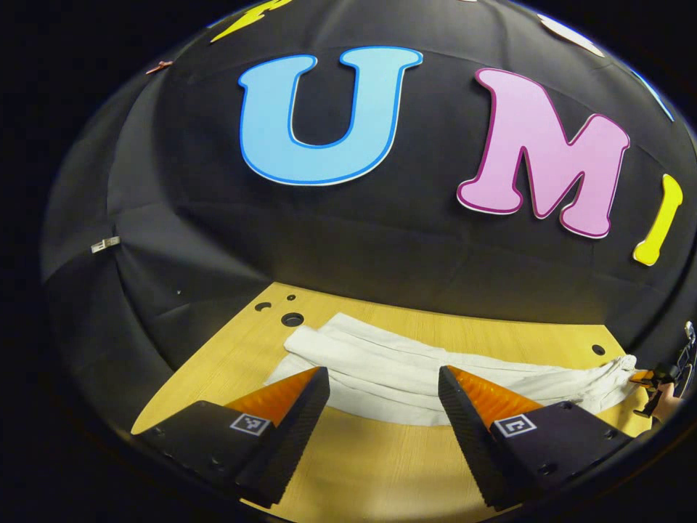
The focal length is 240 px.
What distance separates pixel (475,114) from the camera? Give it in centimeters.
23.4
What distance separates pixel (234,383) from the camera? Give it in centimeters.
33.0
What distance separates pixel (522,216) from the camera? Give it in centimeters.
29.4
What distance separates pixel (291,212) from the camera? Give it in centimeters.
43.4
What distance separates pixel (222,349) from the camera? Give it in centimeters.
41.2
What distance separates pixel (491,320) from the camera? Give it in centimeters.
49.1
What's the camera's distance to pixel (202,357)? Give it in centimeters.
37.6
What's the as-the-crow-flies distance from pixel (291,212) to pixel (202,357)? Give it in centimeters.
38.8
